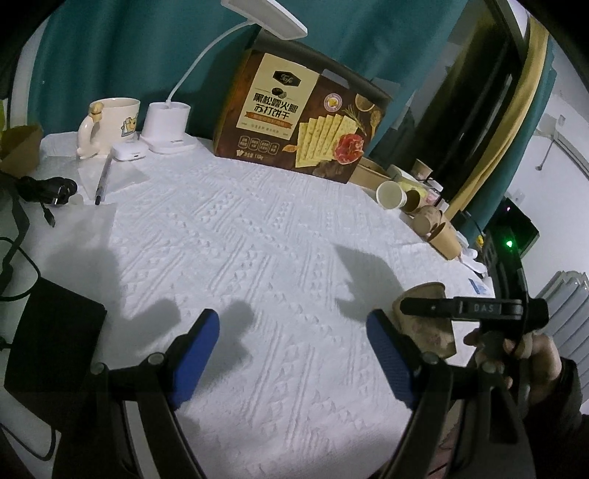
Seen from the camera, of point x=422, y=256 and point x=277, y=418 the further one is point x=422, y=256.
Out of point x=351, y=308 and point x=168, y=141, closest to the camera is point x=351, y=308.
The picture puts point x=213, y=127 at a depth of 46.0 cm.
The distance between the camera and point x=100, y=292 comes out to 13.5 cm.
Between point x=351, y=308 and point x=317, y=438, the distance is 15.2 cm.
